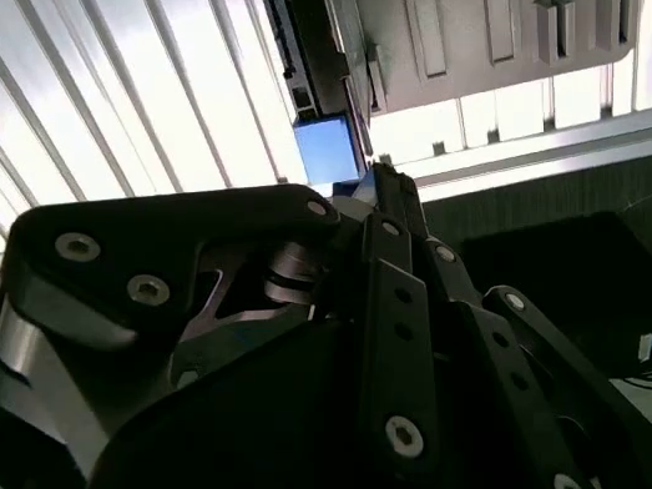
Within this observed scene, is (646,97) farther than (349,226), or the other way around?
(646,97)

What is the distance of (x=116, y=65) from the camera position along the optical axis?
0.335 m

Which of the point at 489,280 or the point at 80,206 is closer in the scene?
the point at 80,206

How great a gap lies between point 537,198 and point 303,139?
121.8cm

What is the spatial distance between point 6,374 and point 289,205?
6.0 cm

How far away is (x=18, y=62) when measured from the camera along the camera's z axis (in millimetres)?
338

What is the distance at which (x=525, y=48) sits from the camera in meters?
0.301

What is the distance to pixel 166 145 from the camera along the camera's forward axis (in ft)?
1.206

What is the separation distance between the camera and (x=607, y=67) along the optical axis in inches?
12.40

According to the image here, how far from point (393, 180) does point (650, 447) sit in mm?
95

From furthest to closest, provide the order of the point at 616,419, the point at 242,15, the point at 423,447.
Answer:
the point at 242,15 → the point at 616,419 → the point at 423,447

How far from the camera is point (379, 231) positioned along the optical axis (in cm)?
11.6

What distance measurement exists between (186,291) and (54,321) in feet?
0.062

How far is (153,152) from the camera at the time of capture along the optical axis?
37.1 centimetres

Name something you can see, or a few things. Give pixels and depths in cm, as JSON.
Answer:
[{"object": "fixture", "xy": [504, 8], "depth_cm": 28.5}]

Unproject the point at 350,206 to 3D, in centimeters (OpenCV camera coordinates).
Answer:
(0.7, -1.1, 14.0)

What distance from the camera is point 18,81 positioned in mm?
346

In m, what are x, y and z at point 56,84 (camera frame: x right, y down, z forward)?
(-0.186, -0.111, 0.345)
